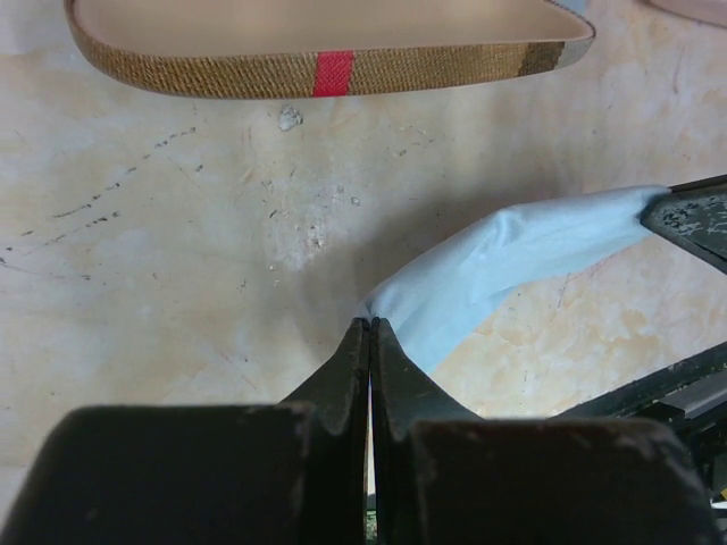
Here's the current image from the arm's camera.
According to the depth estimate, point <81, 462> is 3.2cm from the camera.
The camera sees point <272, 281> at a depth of 16.3cm.
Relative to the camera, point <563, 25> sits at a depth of 15.0cm.
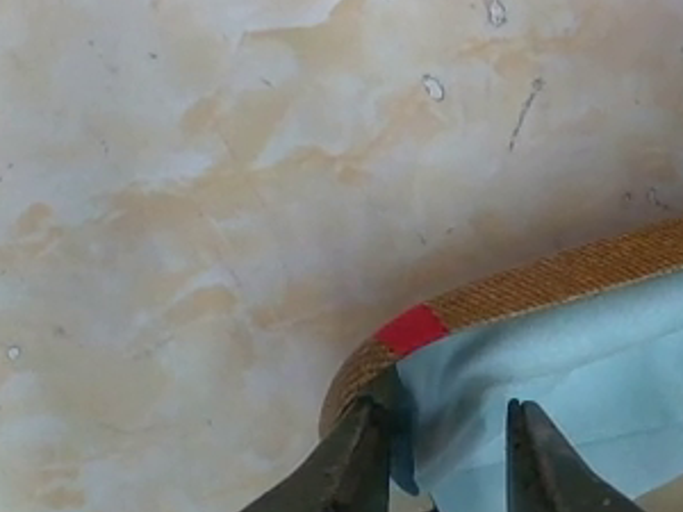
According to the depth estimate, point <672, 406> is 18.2cm from the camera.
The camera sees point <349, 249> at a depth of 19.1cm.
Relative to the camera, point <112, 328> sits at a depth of 18.0cm.
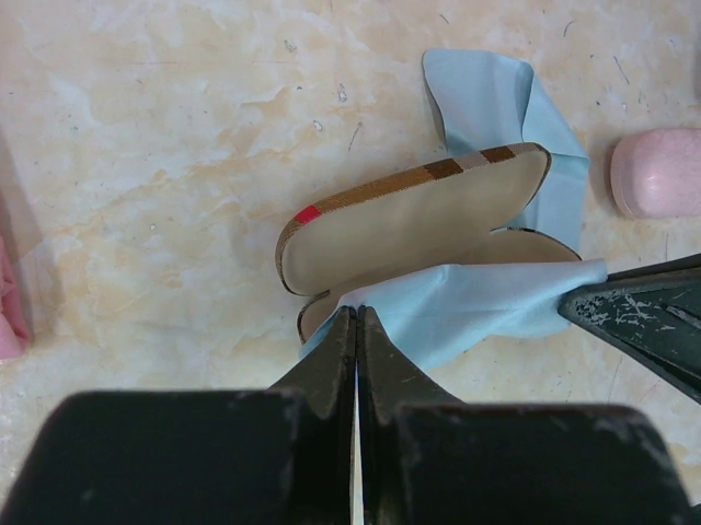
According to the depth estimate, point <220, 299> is 21.6cm from the camera.
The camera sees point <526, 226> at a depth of 27.9cm.
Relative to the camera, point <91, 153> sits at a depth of 20.1cm.
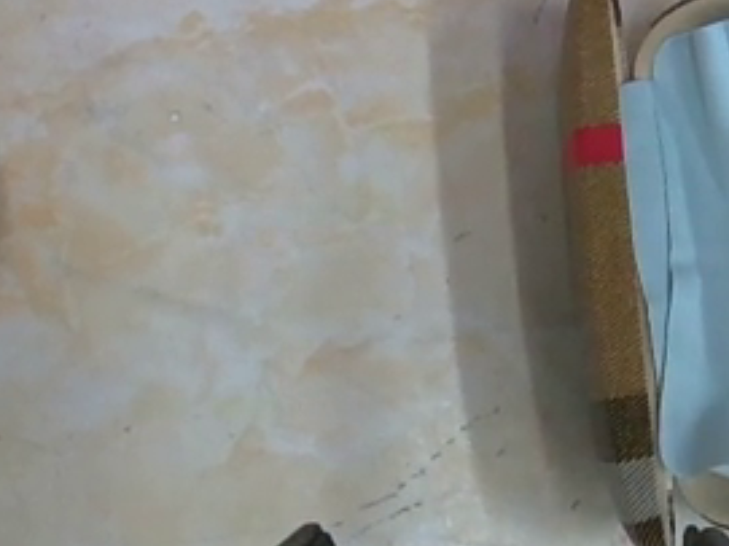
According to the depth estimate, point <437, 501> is 29.2cm from the camera.
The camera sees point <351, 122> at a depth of 30.2cm.
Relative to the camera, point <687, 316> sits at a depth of 30.9cm.
